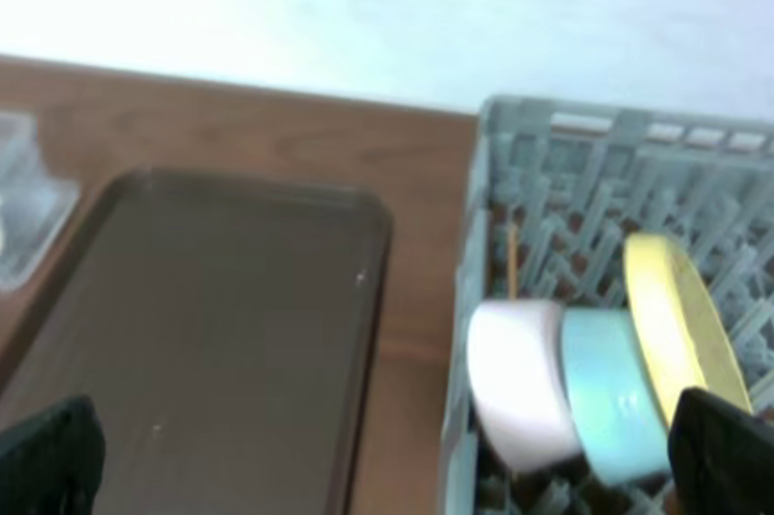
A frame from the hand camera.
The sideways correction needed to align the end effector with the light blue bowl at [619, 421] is 14.4 cm to the right.
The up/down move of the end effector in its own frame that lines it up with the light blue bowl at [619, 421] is 17.3 cm down.
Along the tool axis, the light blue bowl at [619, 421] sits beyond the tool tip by 19.3 cm.
